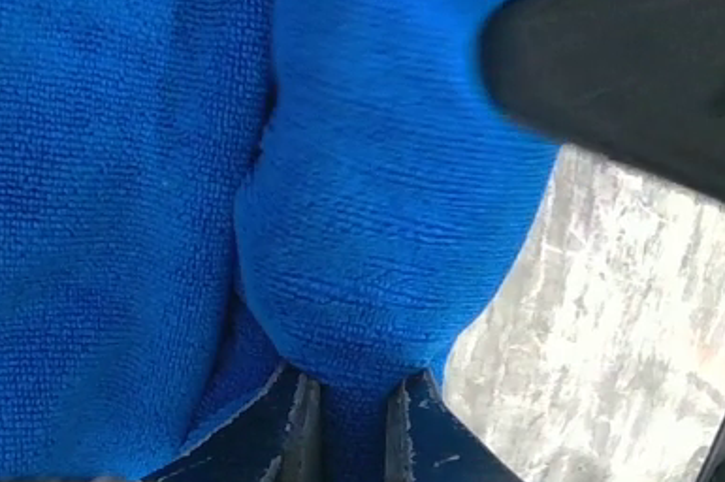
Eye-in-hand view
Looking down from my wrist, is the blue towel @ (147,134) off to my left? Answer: yes
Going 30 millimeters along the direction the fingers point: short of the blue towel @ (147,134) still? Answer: no
